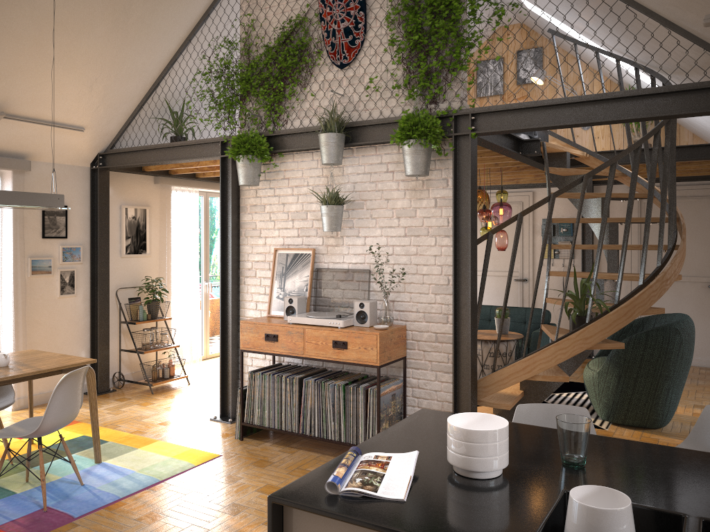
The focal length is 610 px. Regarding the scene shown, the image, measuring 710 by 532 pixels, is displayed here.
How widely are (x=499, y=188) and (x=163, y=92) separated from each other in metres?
5.07

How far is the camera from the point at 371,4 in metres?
4.82

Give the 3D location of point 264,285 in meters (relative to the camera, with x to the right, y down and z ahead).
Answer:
(-0.79, 0.39, 5.36)

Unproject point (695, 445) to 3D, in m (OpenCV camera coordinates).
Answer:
(1.54, 0.93, 2.78)

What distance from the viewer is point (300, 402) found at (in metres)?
4.64

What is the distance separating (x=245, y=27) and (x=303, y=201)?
1697mm

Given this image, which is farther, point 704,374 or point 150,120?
point 704,374

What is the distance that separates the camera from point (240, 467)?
4.34 m

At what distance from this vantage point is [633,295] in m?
4.37

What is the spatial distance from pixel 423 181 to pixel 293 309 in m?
1.44

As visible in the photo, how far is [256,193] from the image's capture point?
541 centimetres

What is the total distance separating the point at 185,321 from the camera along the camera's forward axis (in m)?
7.54

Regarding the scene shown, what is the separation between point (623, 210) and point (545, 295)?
3.68m

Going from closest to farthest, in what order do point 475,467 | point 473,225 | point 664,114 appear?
point 475,467
point 664,114
point 473,225

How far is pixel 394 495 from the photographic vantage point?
164cm

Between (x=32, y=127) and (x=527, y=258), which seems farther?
(x=527, y=258)

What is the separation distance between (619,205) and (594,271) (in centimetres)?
441

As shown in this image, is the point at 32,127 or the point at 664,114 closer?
the point at 664,114

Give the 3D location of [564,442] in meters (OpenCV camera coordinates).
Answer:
(0.63, 0.61, 1.86)

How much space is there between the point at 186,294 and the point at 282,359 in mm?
2711

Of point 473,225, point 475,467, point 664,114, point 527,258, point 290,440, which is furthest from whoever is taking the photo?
point 527,258

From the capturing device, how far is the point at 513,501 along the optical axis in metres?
1.61

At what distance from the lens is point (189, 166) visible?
6528 mm
